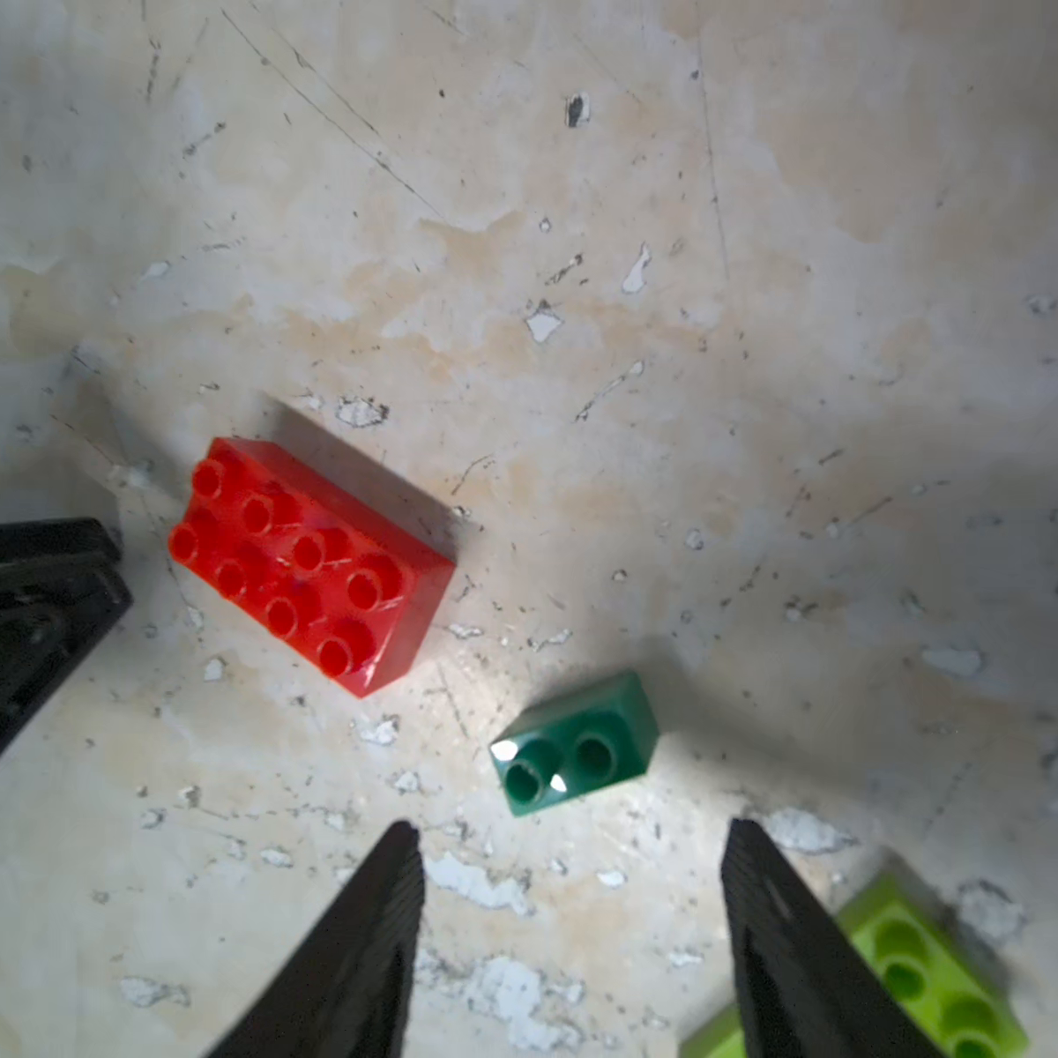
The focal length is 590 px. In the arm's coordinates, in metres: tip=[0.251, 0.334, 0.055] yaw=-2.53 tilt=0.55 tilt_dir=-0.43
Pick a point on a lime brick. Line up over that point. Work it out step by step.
Lime brick: at (920, 963)
Spot straight below the gripper: (591, 791)
Offset right in the picture ≈ 0.060 m
Offset up in the picture ≈ -0.026 m
Picture right, in the arm's axes = (cos(yaw), sin(yaw)) = (cos(-2.53), sin(-2.53)) = (-0.819, -0.574)
Picture up, in the arm's axes = (-sin(yaw), cos(yaw)) = (0.574, -0.819)
Move = offset right × picture right + offset up × picture up = 0.060 × (-0.819, -0.574) + (-0.026) × (0.574, -0.819) = (-0.064, -0.013) m
New position = tip + move = (0.251, 0.334) + (-0.064, -0.013) = (0.187, 0.321) m
Length of the move = √((-0.064)² + (-0.013)²) = 0.065 m
Lined up before moving (within 0.02 m)? 0.065 ≥ 0.02, so no
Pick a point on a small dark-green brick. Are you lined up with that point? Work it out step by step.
Small dark-green brick: at (576, 741)
Spot straight below the gripper: (591, 791)
Offset right in the picture ≈ -0.003 m
Offset up in the picture ≈ 0.008 m
Picture right, in the arm's axes = (cos(yaw), sin(yaw)) = (cos(-2.53), sin(-2.53)) = (-0.819, -0.574)
Picture up, in the arm's axes = (-sin(yaw), cos(yaw)) = (0.574, -0.819)
Move = offset right × picture right + offset up × picture up = -0.003 × (-0.819, -0.574) + 0.008 × (0.574, -0.819) = (0.007, -0.005) m
New position = tip + move = (0.251, 0.334) + (0.007, -0.005) = (0.258, 0.329) m
Length of the move = √(0.007² + (-0.005)²) = 0.009 m
Lined up (within 0.02 m)? 0.009 < 0.02, so yes
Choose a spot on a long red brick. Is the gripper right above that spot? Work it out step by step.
Long red brick: at (314, 562)
Spot straight below the gripper: (591, 791)
Offset right in the picture ≈ -0.065 m
Offset up in the picture ≈ 0.040 m
Picture right, in the arm's axes = (cos(yaw), sin(yaw)) = (cos(-2.53), sin(-2.53)) = (-0.819, -0.574)
Picture up, in the arm's axes = (-sin(yaw), cos(yaw)) = (0.574, -0.819)
Move = offset right × picture right + offset up × picture up = -0.065 × (-0.819, -0.574) + 0.040 × (0.574, -0.819) = (0.076, 0.005) m
New position = tip + move = (0.251, 0.334) + (0.076, 0.005) = (0.327, 0.339) m
Length of the move = √(0.076² + 0.005²) = 0.076 m
Lined up (within 0.02 m)? 0.076 ≥ 0.02, so no
